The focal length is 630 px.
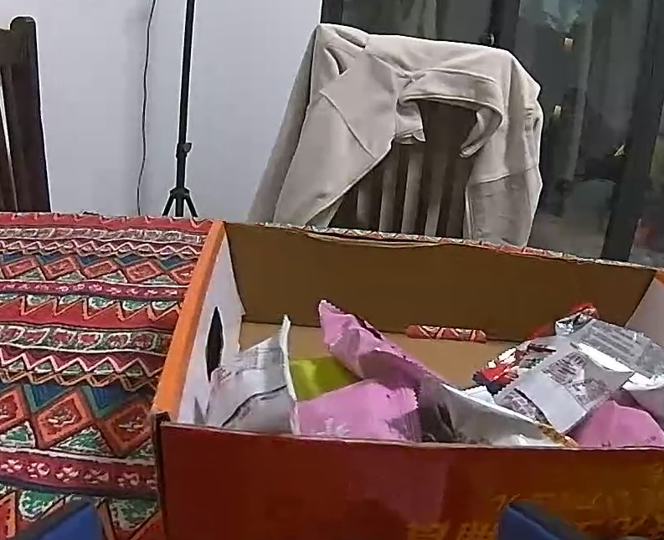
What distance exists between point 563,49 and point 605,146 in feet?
1.347

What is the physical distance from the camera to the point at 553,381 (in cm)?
30.6

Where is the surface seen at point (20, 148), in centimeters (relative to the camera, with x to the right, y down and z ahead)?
(-53.6, -22.6, 98.5)

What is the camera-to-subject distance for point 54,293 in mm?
432

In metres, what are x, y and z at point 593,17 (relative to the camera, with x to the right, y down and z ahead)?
(1.050, -1.046, 2.237)

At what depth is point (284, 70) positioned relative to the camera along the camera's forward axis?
1.786 metres

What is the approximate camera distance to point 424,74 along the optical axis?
122.4 cm

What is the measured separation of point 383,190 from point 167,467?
115.8 cm

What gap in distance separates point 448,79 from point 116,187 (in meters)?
0.892

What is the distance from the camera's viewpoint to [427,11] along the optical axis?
2.001 meters

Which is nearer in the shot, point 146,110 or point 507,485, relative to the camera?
point 507,485

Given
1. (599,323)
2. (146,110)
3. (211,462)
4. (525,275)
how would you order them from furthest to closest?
1. (146,110)
2. (525,275)
3. (599,323)
4. (211,462)

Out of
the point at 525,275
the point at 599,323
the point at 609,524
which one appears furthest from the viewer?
the point at 525,275

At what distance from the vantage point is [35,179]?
101.6 centimetres

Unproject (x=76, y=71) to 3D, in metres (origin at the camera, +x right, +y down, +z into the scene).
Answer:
(-0.548, -0.449, 1.248)

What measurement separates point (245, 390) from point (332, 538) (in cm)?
6.2

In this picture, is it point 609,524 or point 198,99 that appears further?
point 198,99

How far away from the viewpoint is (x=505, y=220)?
4.258ft

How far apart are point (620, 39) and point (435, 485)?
2.398m

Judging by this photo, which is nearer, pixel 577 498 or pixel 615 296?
pixel 577 498

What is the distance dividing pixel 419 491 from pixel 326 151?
106.8 cm

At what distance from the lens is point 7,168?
92.1cm

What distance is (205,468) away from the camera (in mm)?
194
